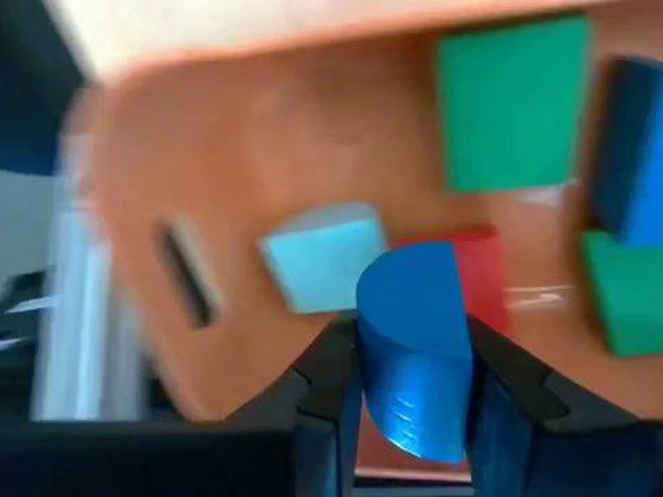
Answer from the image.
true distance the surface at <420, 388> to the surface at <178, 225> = 6.9 centimeters.
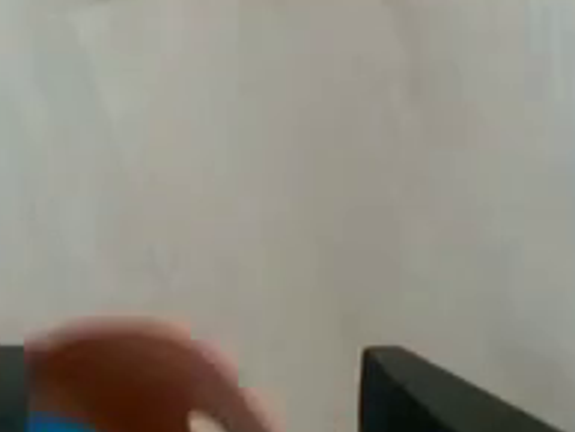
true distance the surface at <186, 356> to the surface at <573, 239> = 17.8 centimeters.
